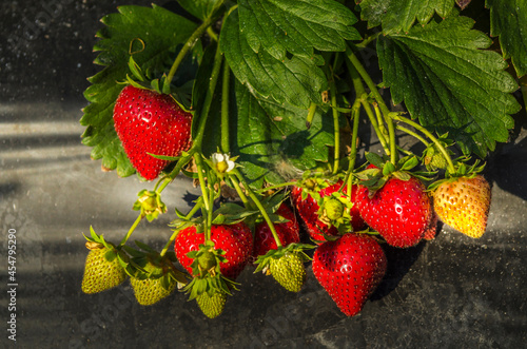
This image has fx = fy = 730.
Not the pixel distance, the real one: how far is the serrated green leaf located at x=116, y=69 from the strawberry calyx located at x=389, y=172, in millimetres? 138mm
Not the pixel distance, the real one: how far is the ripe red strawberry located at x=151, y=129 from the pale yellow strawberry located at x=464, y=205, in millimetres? 140mm
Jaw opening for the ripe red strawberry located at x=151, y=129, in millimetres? 32mm
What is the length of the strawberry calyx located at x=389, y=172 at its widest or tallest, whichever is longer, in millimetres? 34mm
